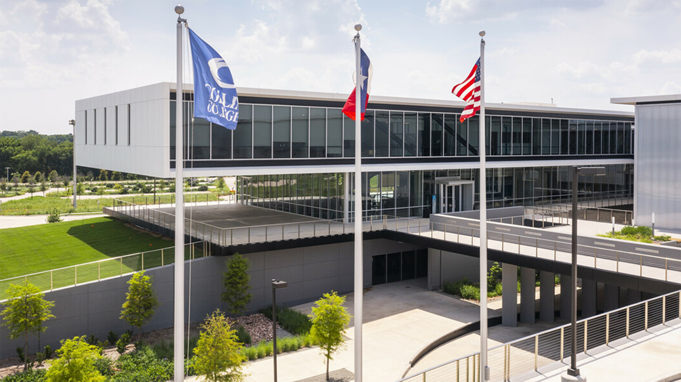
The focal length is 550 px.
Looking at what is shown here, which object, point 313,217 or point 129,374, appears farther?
point 313,217

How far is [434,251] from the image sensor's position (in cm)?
3078

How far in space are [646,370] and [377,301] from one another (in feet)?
50.9

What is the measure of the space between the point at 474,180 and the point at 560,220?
6.19 metres

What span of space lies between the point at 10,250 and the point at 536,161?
34.2 meters

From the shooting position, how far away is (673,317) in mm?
18469

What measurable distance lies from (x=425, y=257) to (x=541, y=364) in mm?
19296

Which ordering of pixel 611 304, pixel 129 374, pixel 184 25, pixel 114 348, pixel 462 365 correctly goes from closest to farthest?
pixel 184 25
pixel 462 365
pixel 129 374
pixel 114 348
pixel 611 304

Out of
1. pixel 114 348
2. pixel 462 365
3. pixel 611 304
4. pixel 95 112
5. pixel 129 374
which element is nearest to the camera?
pixel 462 365

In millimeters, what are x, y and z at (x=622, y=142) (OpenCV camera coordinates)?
(24601, -4228, 47906)

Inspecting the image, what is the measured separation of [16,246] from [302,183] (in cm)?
1661

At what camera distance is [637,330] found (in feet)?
57.3

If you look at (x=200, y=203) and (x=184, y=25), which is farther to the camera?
(x=200, y=203)

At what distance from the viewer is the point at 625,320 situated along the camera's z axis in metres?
16.8

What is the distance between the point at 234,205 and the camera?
42406mm

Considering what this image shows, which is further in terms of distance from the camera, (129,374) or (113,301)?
(113,301)

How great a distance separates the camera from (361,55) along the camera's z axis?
1383cm

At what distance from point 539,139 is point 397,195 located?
535 inches

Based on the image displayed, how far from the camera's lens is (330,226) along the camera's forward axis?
30438mm

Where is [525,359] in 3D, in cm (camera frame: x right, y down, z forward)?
(492, 448, 1464)

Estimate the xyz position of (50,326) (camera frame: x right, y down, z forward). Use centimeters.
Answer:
(-1106, 517, 2098)

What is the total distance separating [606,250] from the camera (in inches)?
848

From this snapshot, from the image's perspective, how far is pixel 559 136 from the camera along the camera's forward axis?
138 feet
